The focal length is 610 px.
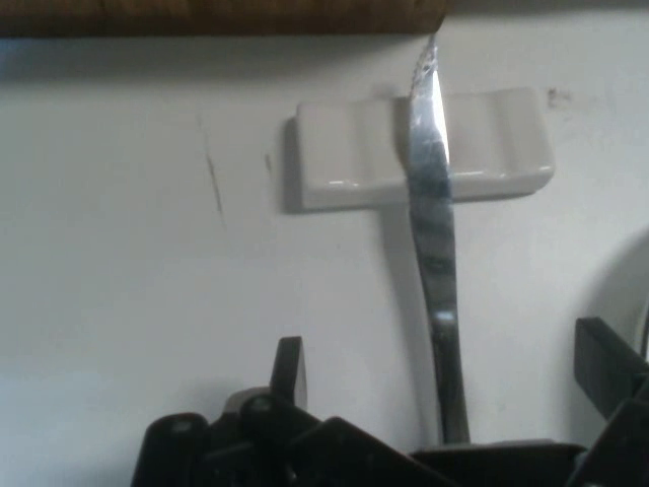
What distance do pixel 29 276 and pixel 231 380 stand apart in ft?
0.274

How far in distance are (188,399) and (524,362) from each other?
0.414 ft

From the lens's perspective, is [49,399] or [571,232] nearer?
[49,399]

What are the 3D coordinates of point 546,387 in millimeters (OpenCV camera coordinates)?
(83, 54, 233)

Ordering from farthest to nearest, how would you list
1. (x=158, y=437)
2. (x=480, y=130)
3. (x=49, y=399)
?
(x=480, y=130), (x=49, y=399), (x=158, y=437)

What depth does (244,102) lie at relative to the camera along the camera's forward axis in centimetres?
25.2

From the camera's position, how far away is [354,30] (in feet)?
0.862

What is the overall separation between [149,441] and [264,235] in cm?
13.0

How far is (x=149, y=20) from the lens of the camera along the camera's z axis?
24.7 cm

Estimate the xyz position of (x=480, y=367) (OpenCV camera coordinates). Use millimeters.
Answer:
(58, 47, 233)

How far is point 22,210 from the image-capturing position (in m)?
0.233

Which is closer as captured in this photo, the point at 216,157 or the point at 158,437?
the point at 158,437

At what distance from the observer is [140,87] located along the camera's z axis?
9.85 inches

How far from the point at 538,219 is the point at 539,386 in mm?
66

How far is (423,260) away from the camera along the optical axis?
236 mm

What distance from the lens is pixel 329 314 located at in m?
0.233

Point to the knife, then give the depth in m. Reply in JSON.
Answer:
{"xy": [435, 233], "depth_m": 0.238}

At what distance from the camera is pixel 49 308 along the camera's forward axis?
22.5 centimetres
